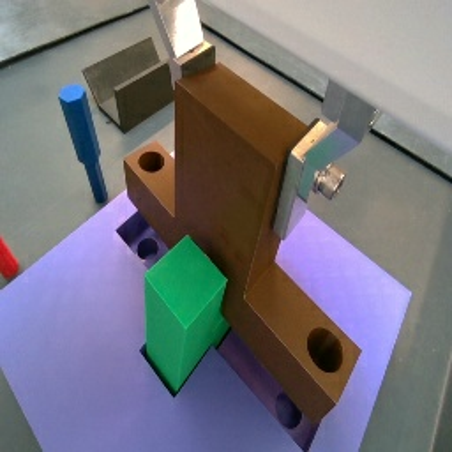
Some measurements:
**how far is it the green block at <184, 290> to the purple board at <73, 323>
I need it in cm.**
10.0

